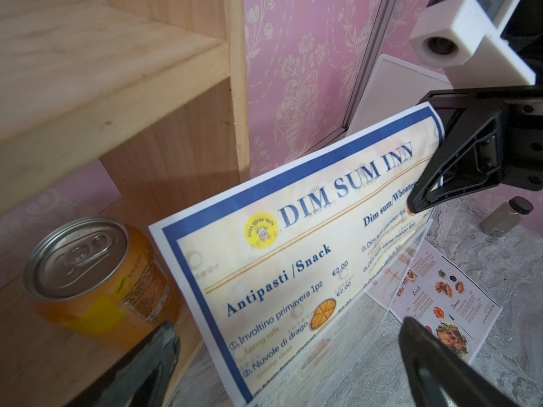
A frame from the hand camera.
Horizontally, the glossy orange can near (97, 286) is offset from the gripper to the left.
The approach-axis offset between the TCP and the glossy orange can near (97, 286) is 1.3 in.
